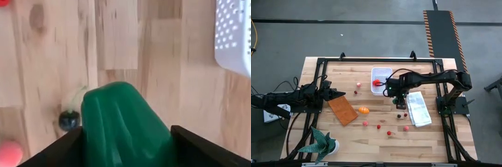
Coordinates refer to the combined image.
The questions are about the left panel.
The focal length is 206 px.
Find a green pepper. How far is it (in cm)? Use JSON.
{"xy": [125, 146], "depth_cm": 8.9}
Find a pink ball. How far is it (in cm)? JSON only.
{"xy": [7, 154], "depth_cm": 24.0}
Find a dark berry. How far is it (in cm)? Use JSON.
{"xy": [68, 119], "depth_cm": 22.1}
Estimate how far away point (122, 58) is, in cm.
22.0
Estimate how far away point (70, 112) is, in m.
0.225
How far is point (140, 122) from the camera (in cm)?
9.2
